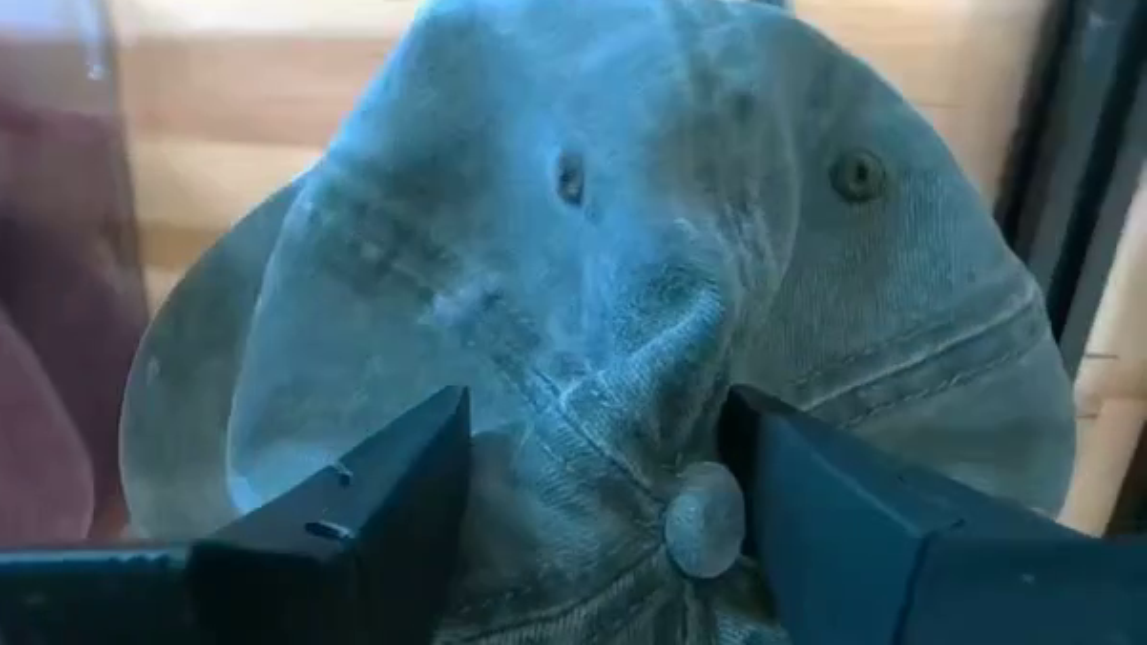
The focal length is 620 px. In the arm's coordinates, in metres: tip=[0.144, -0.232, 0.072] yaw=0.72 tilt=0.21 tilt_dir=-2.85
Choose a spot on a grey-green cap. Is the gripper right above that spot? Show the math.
Grey-green cap: at (651, 283)
Going straight down, the gripper lands at: (607, 407)
Error right in the image: about 0.007 m
Error up in the image: about 0.025 m
Image right, in the arm's axes = (cos(yaw), sin(yaw)) = (cos(0.72), sin(0.72)) = (0.752, 0.659)
Image up, in the arm's axes = (-sin(yaw), cos(yaw)) = (-0.659, 0.752)
Move = error right * image right + error up * image up = 0.007 * (0.752, 0.659) + 0.025 * (-0.659, 0.752) = (-0.011, 0.023) m
Target = tip + move = (0.144, -0.232) + (-0.011, 0.023) = (0.133, -0.209) m
Length of the move = sqrt((-0.011)^2 + 0.023^2) = 0.025 m
Lined up (within 0.02 m)? 0.025 >= 0.02, so no
